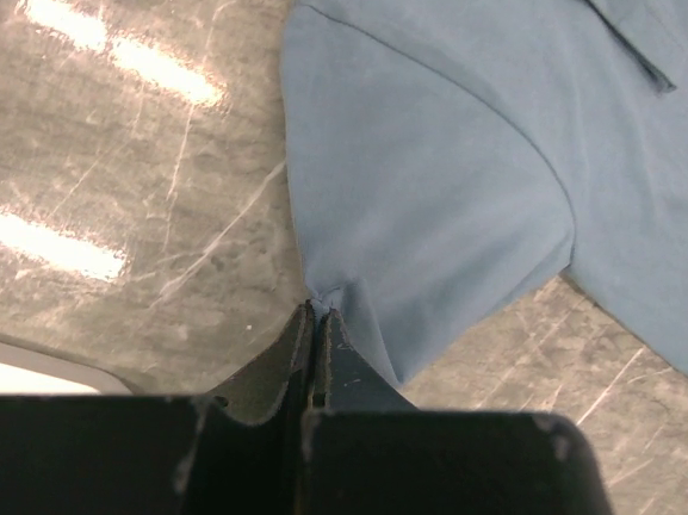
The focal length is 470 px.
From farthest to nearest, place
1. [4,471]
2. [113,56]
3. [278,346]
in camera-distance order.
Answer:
[113,56]
[278,346]
[4,471]

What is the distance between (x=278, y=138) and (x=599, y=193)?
0.209 meters

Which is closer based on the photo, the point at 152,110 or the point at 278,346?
the point at 278,346

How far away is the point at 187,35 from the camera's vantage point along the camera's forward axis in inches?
8.55

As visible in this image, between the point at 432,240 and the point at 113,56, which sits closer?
the point at 113,56

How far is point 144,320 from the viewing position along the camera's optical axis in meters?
0.236

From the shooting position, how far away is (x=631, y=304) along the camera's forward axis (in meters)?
0.331

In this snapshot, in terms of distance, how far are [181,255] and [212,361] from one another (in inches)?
2.38

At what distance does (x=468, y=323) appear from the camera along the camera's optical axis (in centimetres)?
27.9

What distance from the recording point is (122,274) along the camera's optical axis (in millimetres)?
229

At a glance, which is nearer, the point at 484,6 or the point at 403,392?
the point at 484,6

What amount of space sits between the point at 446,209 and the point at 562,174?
0.083 m

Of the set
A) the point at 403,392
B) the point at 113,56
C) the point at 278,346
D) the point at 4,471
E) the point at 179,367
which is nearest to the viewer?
the point at 4,471

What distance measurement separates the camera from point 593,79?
0.288 m

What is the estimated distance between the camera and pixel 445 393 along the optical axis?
0.302 meters

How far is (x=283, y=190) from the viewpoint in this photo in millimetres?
245

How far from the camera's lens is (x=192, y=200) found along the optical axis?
0.232 metres

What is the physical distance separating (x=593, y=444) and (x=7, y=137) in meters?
0.421

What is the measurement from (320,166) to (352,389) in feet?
0.576

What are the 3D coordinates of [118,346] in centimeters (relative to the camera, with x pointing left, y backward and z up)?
(11.5, -23.4, -4.5)

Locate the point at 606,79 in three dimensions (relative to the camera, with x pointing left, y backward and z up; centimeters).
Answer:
(-16.4, -29.1, 11.1)

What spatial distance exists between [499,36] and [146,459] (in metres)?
0.285

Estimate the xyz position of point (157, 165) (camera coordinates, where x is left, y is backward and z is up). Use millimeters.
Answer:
(90, -224, 45)
